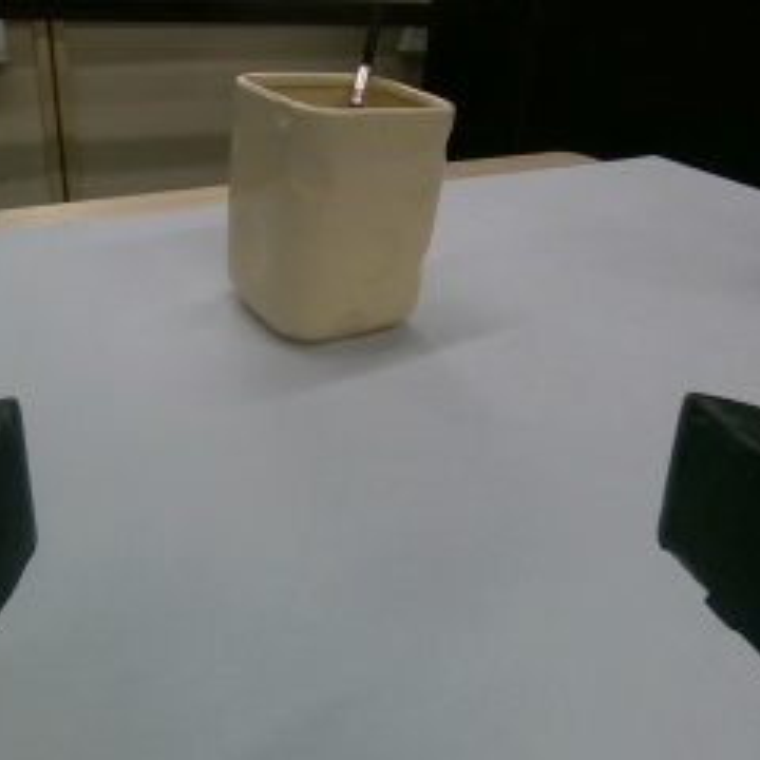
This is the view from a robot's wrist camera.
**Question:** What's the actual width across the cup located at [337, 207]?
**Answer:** 10 cm

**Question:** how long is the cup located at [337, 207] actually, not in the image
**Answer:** 14 cm

